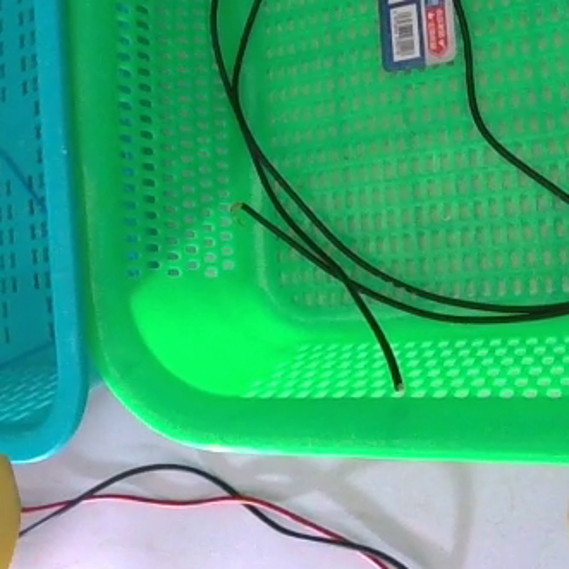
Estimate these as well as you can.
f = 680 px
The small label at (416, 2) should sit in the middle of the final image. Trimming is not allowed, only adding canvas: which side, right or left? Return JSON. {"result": "right"}
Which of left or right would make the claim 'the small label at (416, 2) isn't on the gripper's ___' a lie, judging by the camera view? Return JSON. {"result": "right"}
